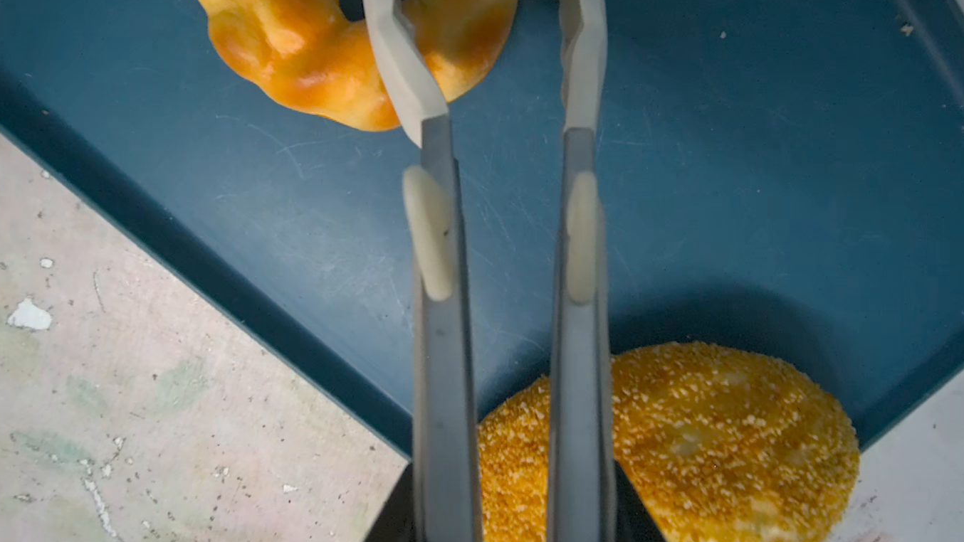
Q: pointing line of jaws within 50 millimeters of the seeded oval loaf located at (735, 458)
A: No
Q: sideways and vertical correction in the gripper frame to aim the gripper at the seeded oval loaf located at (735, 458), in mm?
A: 79 millimeters to the right; 56 millimeters down
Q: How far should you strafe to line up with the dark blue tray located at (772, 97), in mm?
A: 106 millimeters to the right
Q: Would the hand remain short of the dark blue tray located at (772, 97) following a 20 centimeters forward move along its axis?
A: No
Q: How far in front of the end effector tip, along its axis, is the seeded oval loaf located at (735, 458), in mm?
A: 48 millimeters
